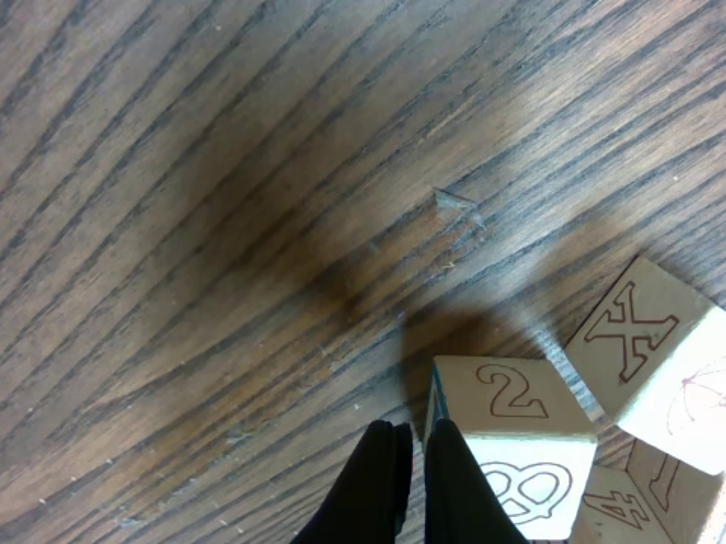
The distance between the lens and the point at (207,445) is 13.4cm.
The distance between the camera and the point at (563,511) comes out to 10.2cm.
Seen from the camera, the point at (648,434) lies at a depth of 9.4cm.
